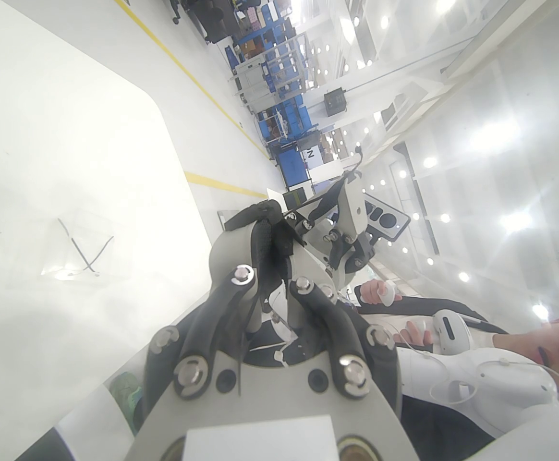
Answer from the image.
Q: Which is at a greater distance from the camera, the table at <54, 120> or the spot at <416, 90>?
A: the spot at <416, 90>
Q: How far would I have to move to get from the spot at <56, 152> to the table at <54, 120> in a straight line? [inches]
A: 2.4in
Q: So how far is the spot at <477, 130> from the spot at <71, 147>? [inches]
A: 229.2in
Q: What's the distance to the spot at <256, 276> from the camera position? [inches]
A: 3.9in
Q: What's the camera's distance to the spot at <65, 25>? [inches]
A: 46.6in
